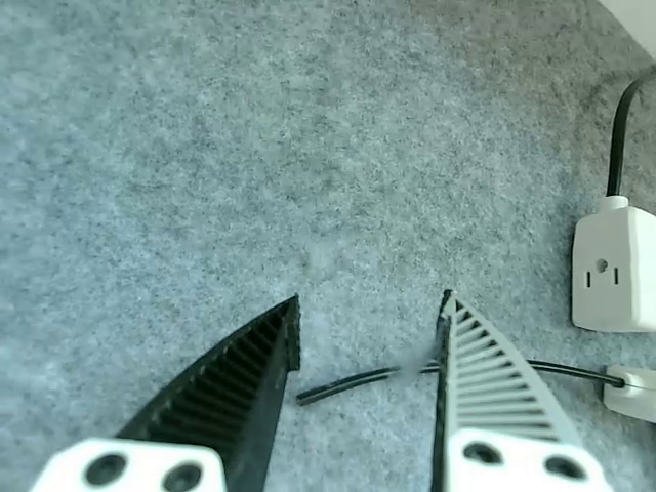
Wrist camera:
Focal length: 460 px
Comparing pixel 339,296 and pixel 65,253, the more distant object is pixel 339,296.
The photo places pixel 91,44 at a depth of 15 cm.
The depth of pixel 302,245 is 16 cm.
Looking through the camera, pixel 72,141 is about 14 cm away.
From where the picture was taken, pixel 544,91 is about 22 cm away.
